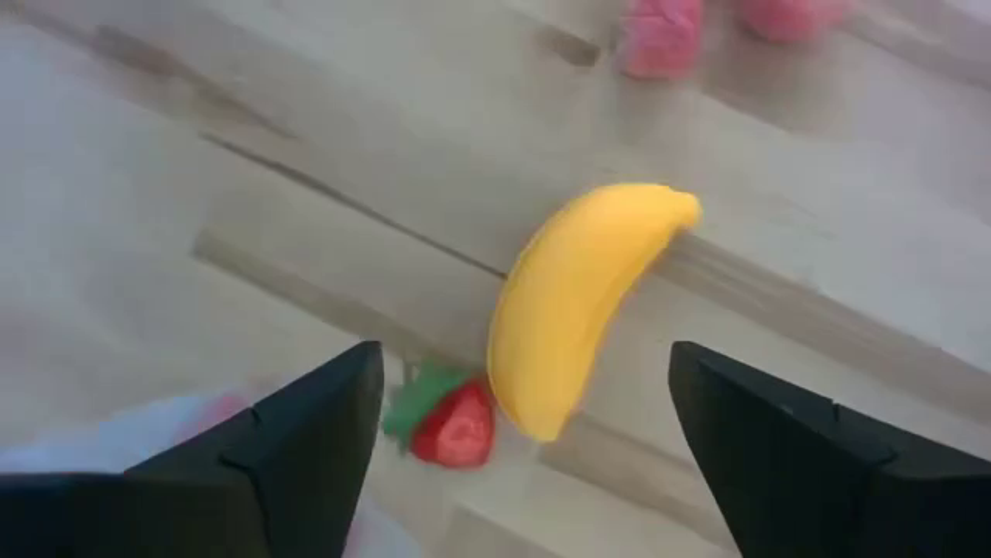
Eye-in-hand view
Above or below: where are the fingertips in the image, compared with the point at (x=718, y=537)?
Above.
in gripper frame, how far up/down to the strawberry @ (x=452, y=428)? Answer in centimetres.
Down by 4.9cm.
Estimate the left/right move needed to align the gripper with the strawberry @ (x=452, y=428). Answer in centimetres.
Left by 2.4cm.
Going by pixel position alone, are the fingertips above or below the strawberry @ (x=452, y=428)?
Above.
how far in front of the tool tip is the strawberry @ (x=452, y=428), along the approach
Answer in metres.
0.042m.
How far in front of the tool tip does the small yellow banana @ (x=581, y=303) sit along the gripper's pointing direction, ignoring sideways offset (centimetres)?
4.4cm.
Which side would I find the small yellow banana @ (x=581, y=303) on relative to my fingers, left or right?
Right.
